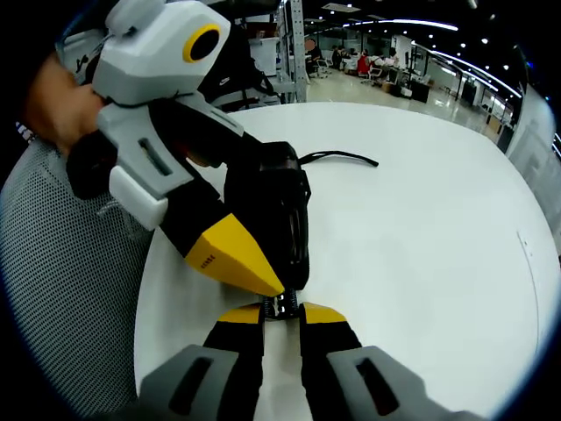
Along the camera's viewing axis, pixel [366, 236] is 15.7 cm out.
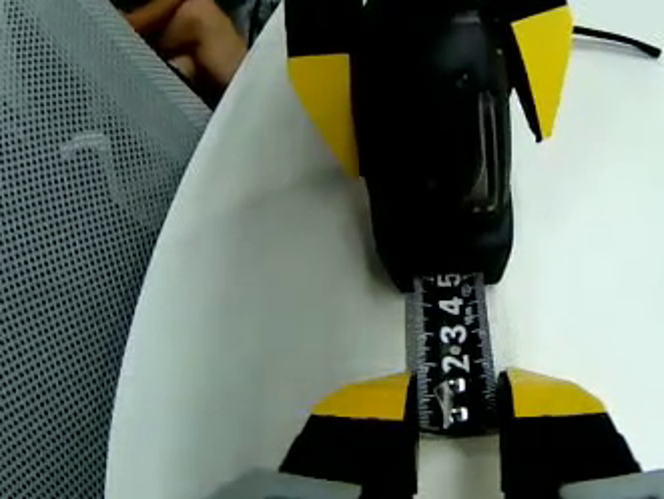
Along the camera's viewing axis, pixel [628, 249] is 13.0 cm out.
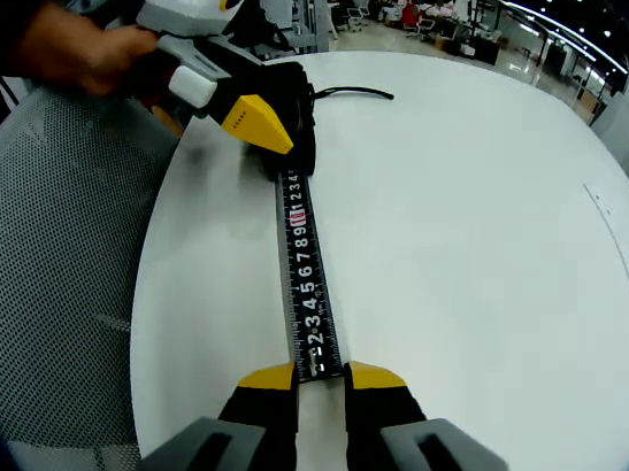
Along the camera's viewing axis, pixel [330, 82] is 31.8 cm out.
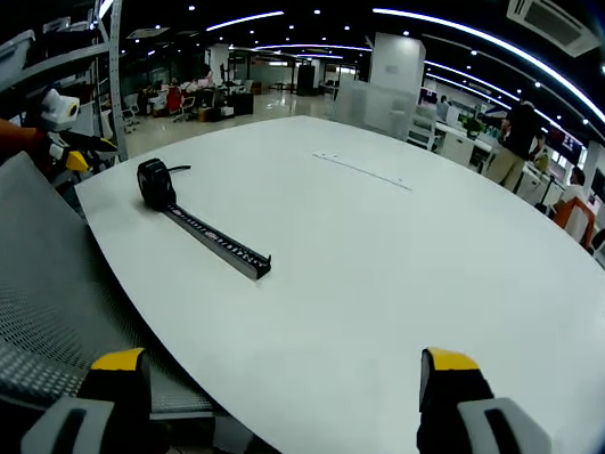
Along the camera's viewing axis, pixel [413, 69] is 426.2 cm out.
